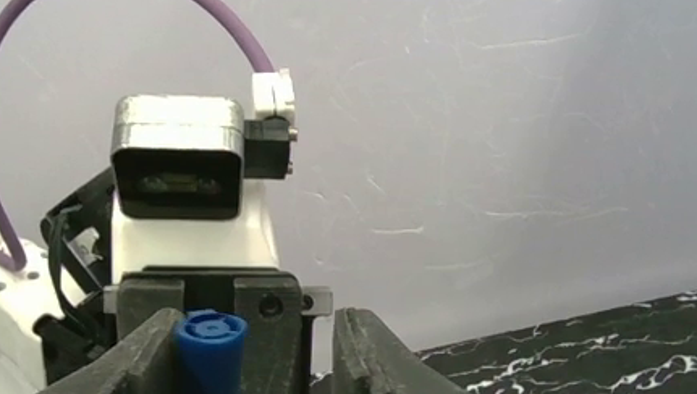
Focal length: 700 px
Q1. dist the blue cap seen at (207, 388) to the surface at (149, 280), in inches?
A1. Best guess: 4.1 in.

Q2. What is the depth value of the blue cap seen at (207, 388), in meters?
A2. Depth: 0.129 m.

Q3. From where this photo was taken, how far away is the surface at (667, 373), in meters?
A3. Maybe 0.725 m.

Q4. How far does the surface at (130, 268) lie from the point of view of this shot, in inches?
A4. The camera is 9.3 in from the surface at (130, 268).

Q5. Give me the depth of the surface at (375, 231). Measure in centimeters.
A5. It's about 79.1 cm away.

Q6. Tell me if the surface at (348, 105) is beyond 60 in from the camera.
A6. no

